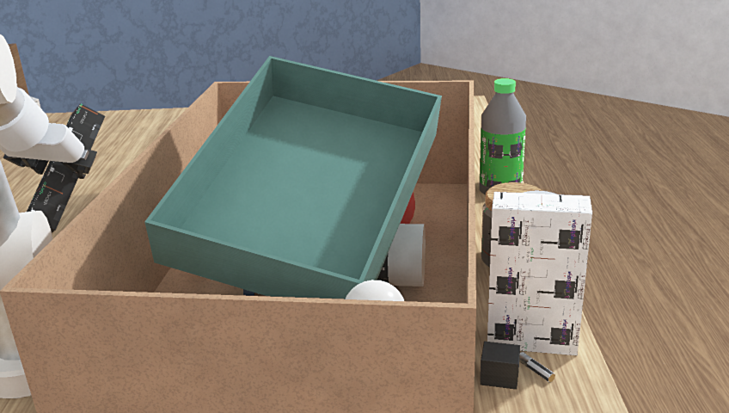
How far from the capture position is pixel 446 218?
42.49 inches

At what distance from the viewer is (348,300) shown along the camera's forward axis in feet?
1.957

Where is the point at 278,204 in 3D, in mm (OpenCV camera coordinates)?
(-99, -2, 863)

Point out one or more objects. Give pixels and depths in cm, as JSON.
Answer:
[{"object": "battery", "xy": [536, 367], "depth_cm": 76.1}]

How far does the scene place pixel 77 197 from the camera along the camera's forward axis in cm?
120.6

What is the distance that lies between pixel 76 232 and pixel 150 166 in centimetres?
18.9

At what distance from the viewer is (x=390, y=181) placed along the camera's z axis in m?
0.900

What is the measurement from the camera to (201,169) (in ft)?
2.768

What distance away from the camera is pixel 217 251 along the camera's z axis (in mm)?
747

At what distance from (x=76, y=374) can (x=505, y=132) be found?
0.680 m

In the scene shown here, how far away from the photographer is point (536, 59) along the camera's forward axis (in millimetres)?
4361

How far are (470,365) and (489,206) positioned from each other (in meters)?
0.347

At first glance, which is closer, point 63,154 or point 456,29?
point 63,154

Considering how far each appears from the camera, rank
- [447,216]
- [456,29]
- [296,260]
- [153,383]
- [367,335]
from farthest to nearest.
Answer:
[456,29], [447,216], [296,260], [153,383], [367,335]

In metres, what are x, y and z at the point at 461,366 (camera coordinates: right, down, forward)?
(0.079, 0.130, 0.606)

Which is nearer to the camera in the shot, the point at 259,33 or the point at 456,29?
the point at 259,33

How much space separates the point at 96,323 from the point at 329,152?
0.387 m

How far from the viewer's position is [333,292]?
732mm
